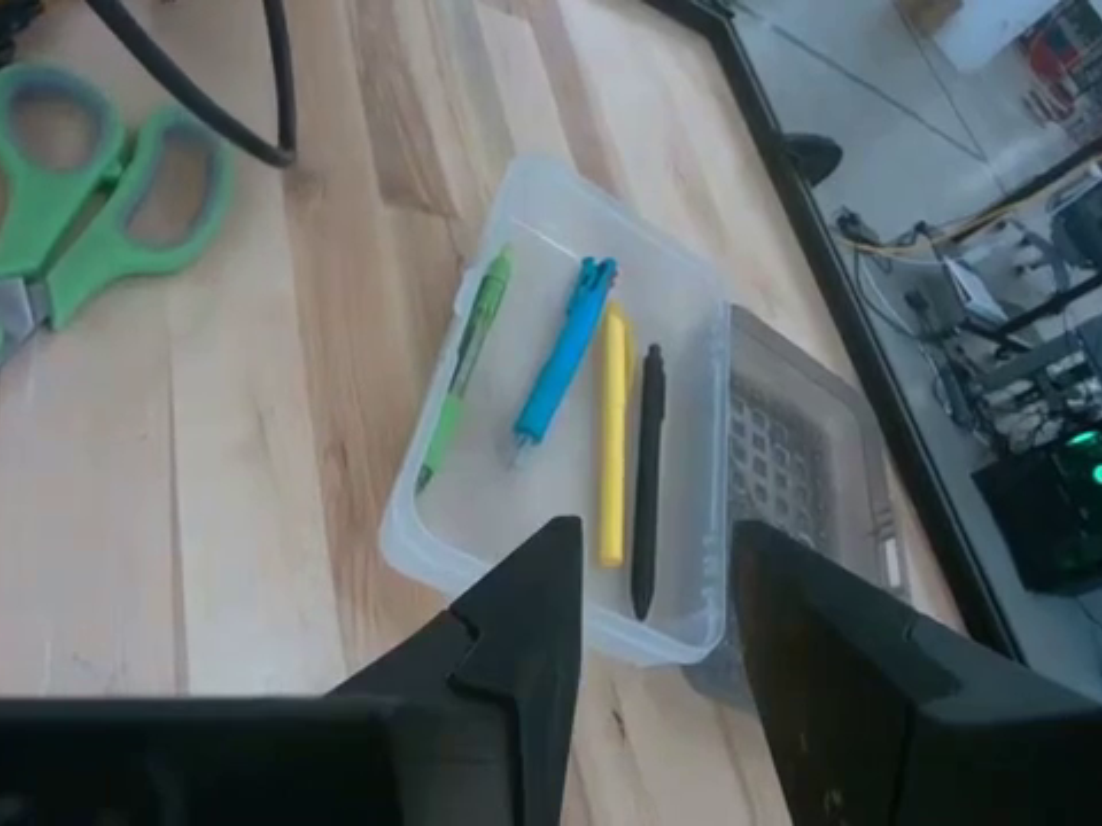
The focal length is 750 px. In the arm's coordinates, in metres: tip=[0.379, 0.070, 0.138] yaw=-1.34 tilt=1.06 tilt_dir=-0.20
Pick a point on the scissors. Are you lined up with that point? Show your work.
Scissors: at (40, 283)
Going straight down, the gripper lands at: (302, 709)
Gap right in the picture ≈ -0.102 m
Gap up in the picture ≈ 0.108 m
Picture right, in the arm's axes = (cos(yaw), sin(yaw)) = (cos(-1.34), sin(-1.34)) = (0.229, -0.973)
Picture up, in the arm's axes = (-sin(yaw), cos(yaw)) = (0.973, 0.229)
Move = gap right × picture right + gap up × picture up = -0.102 × (0.229, -0.973) + 0.108 × (0.973, 0.229) = (0.082, 0.124) m
Target = tip + move = (0.379, 0.070) + (0.082, 0.124) = (0.461, 0.194) m
Length of the move = √(0.082² + 0.124²) = 0.149 m
Lined up (within 0.02 m)? 0.149 ≥ 0.02, so no
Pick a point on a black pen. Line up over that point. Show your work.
Black pen: at (650, 400)
Going straight down, the gripper lands at: (302, 709)
Gap right in the picture ≈ 0.134 m
Gap up in the picture ≈ 0.155 m
Picture right, in the arm's axes = (cos(yaw), sin(yaw)) = (cos(-1.34), sin(-1.34)) = (0.229, -0.973)
Picture up, in the arm's axes = (-sin(yaw), cos(yaw)) = (0.973, 0.229)
Move = gap right × picture right + gap up × picture up = 0.134 × (0.229, -0.973) + 0.155 × (0.973, 0.229) = (0.182, -0.095) m
Target = tip + move = (0.379, 0.070) + (0.182, -0.095) = (0.561, -0.025) m
Length of the move = √(0.182² + (-0.095)²) = 0.205 m
Lined up before the move (within 0.02 m)? 0.205 ≥ 0.02, so no
